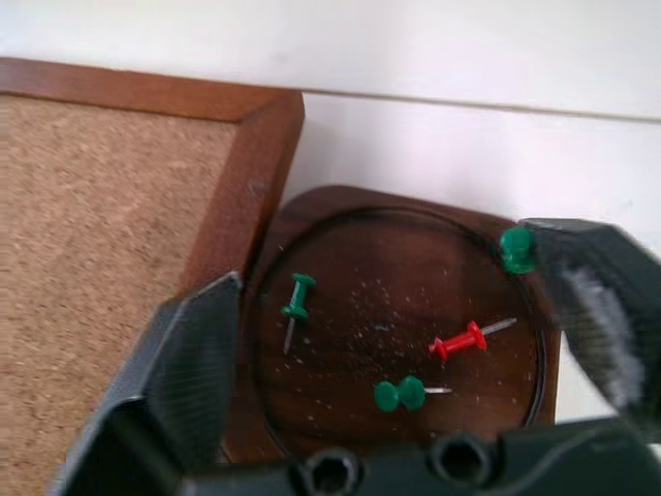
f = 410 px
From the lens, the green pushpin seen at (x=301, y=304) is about 0.126 meters away.
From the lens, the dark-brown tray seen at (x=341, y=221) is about 0.136 meters away.
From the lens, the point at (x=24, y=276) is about 0.129 meters away.
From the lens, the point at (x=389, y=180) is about 0.150 meters away.
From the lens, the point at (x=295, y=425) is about 0.114 meters away.
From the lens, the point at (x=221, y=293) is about 0.095 meters away.
